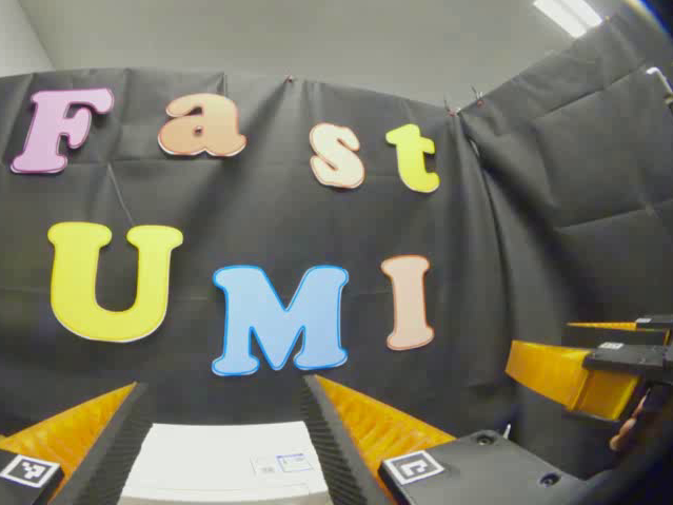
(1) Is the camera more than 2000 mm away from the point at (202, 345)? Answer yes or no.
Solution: no
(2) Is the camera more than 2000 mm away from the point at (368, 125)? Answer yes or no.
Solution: no
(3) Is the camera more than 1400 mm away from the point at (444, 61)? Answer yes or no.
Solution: yes
